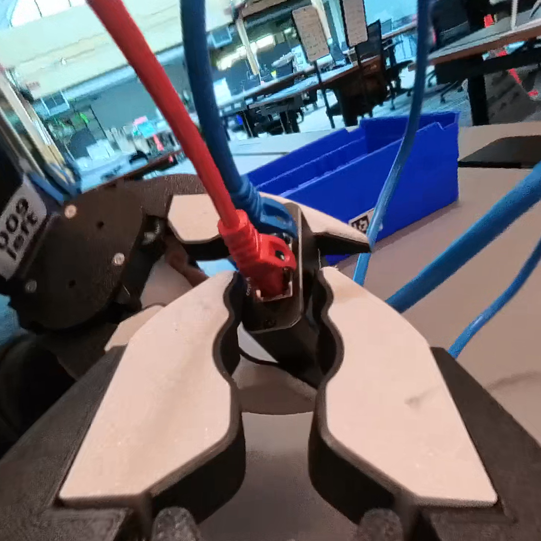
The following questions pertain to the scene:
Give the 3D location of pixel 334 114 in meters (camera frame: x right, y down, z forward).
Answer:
(0.618, -1.453, 3.915)

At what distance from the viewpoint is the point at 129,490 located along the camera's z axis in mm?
62

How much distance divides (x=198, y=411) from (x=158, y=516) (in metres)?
0.02

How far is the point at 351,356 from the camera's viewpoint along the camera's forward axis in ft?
0.29

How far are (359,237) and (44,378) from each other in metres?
0.21

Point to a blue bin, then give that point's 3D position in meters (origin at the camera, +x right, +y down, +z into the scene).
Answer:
[368, 174], at (0.108, -0.102, 0.441)

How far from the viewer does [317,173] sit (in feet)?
2.09

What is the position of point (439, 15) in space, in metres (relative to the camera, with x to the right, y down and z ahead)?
(1.693, -2.519, 4.174)

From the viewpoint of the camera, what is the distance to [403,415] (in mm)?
74

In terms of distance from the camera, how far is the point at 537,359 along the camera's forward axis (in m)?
0.25

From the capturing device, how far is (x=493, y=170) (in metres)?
0.54

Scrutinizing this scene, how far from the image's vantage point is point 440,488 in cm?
6.1

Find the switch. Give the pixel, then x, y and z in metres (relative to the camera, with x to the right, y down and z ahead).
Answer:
(277, 321), at (0.003, 0.016, 0.124)

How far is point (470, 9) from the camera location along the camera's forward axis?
3944 millimetres
